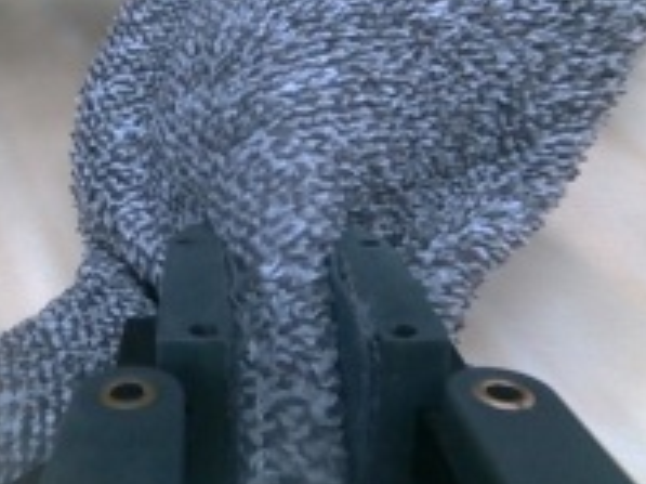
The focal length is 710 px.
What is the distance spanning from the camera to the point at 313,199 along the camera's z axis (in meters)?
0.095

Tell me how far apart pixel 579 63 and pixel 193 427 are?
74 millimetres

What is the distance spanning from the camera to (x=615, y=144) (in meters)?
0.193

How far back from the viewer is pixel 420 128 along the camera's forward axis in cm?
10.2

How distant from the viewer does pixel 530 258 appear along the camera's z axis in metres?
0.176

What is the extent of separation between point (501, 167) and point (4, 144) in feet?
0.480

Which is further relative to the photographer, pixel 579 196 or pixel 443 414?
pixel 579 196

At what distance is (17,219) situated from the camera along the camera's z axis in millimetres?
180

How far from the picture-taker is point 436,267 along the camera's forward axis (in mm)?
103

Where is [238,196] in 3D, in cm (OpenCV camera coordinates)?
(-1.2, -0.6, 9.7)

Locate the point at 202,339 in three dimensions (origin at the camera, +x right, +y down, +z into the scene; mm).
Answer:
(-12, 10, 71)

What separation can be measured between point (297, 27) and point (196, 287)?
0.047m

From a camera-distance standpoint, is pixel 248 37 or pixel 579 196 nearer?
pixel 248 37

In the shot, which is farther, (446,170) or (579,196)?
(579,196)

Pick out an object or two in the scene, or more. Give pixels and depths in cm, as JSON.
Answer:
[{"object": "grey knitted cloth", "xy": [368, 63], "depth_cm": 10.2}]

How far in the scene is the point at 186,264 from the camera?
3.36 inches

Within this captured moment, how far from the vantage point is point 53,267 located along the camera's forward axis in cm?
17.3

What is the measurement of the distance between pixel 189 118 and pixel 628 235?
11.7 cm
